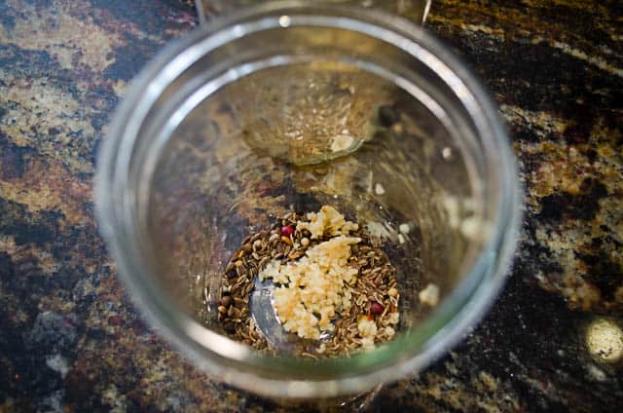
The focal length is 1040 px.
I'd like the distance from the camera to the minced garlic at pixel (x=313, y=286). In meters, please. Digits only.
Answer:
0.376
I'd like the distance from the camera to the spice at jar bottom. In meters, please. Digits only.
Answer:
0.377
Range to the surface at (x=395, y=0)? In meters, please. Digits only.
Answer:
0.372
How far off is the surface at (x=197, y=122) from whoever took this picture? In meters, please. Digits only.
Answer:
0.350
